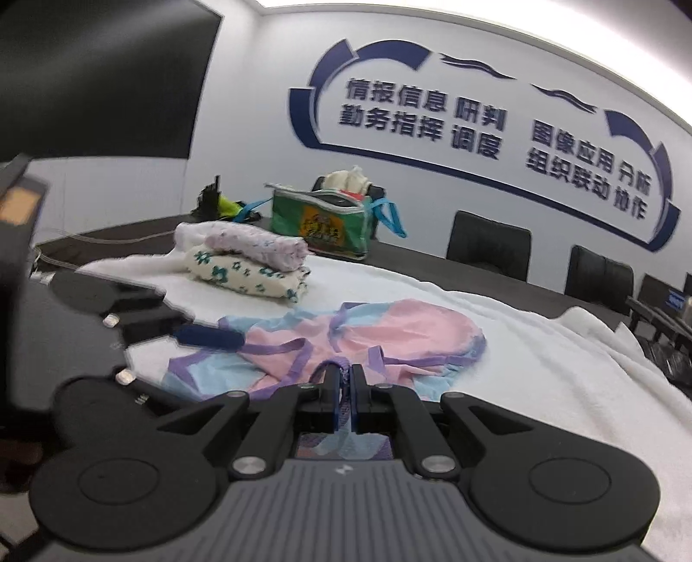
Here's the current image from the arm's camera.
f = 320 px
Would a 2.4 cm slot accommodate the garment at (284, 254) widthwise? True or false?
false

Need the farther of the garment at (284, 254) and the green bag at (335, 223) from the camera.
the green bag

